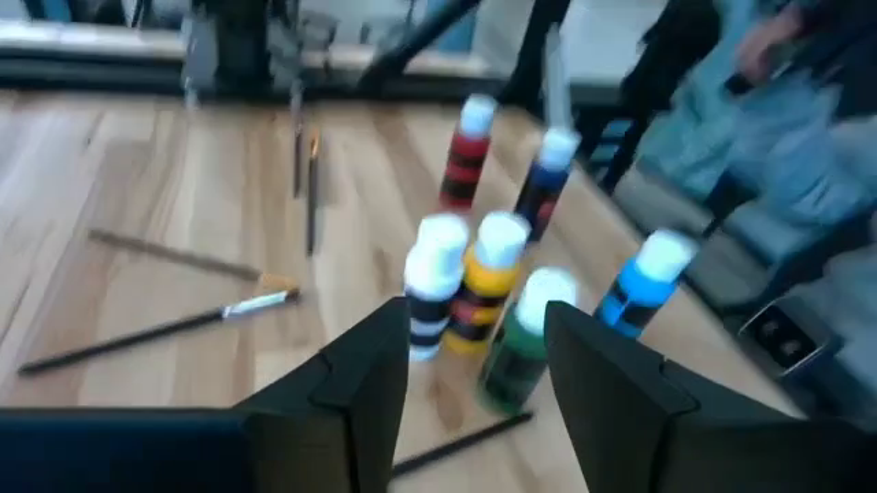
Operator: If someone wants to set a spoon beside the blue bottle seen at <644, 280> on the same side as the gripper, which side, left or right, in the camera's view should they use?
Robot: left
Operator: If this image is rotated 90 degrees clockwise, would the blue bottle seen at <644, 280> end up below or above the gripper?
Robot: below
